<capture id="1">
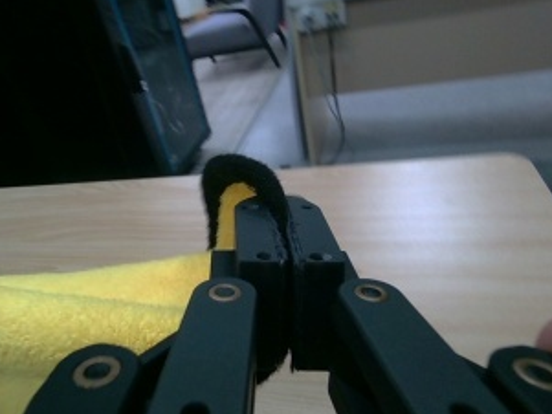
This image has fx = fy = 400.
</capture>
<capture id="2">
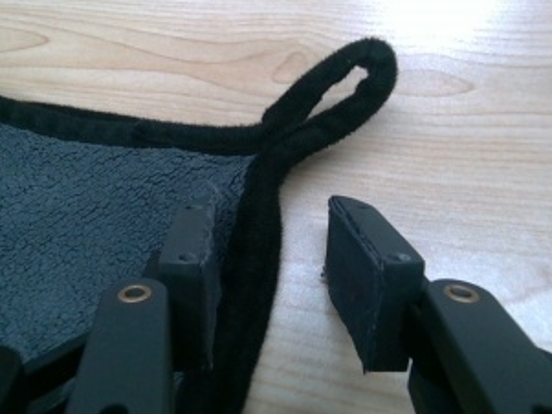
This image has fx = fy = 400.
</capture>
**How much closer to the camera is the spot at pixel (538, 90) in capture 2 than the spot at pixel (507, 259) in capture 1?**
7.3 inches

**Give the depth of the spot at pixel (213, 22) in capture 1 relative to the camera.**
75.0 inches

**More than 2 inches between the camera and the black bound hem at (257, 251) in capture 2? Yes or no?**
Yes

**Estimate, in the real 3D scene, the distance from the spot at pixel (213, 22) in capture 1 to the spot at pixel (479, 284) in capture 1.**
75.5 inches

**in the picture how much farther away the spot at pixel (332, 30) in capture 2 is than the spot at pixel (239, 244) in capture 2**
2.0 inches

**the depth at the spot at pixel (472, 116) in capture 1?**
68.7 inches

